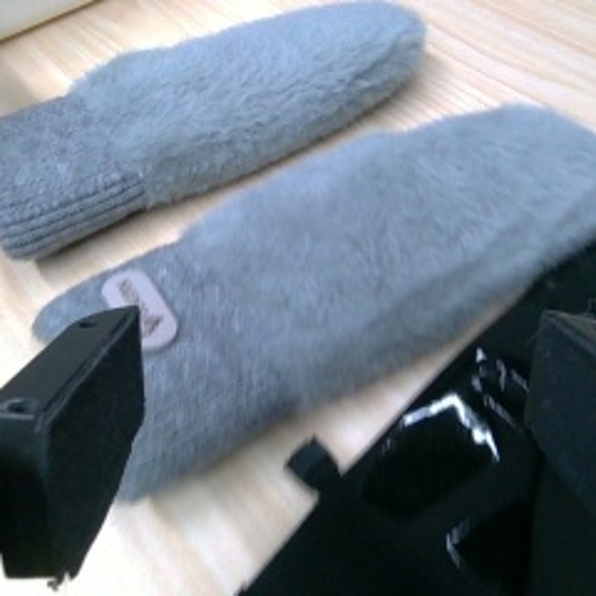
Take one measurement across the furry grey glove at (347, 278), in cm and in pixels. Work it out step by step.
Actual span ~ 8.6 cm
Edges: (291, 166), (392, 368)
Span in the image = sqrt((392 - 291)**2 + (368 - 166)**2) = 226 px
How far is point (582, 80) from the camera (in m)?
0.271
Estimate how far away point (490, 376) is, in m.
0.178
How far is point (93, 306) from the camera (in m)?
0.180
